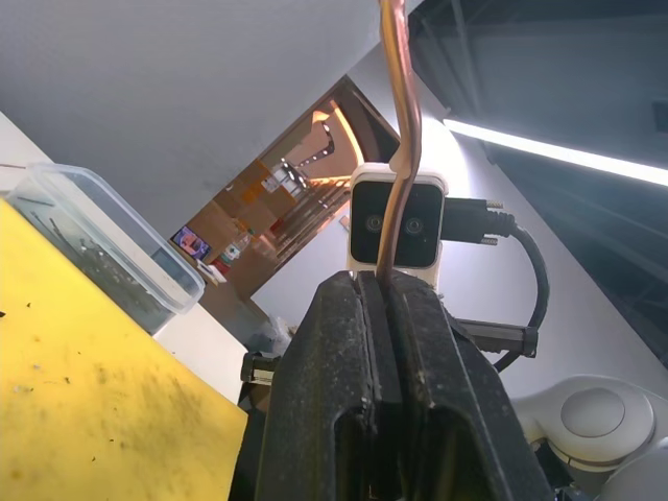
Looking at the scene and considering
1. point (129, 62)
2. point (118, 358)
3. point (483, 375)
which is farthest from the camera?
point (129, 62)

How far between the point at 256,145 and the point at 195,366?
781mm

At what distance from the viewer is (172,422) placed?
1.103ft

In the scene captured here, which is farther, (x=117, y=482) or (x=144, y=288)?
(x=144, y=288)

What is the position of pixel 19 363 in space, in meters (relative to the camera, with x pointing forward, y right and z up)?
(0.254, -0.196, -0.072)

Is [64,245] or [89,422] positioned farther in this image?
[64,245]

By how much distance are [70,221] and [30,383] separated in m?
0.20

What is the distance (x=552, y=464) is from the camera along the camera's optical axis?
0.29 m

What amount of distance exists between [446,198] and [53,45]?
73.3cm

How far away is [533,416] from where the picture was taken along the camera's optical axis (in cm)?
31.5

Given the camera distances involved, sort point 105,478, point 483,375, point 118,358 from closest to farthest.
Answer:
point 483,375, point 105,478, point 118,358

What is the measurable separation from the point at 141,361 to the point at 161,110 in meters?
0.63

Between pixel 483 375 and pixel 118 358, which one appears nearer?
pixel 483 375

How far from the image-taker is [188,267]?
1.784ft

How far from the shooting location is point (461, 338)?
0.07 meters

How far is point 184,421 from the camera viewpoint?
0.35 meters

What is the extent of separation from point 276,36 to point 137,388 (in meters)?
0.80

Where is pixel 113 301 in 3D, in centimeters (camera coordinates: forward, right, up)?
(41.5, -22.3, -5.3)

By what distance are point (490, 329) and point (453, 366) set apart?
12.0cm

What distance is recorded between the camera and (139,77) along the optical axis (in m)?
0.76

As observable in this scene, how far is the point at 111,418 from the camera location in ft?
0.93

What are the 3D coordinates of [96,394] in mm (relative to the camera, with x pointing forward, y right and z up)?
(289, -168, -103)

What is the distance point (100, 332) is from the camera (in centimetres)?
34.9
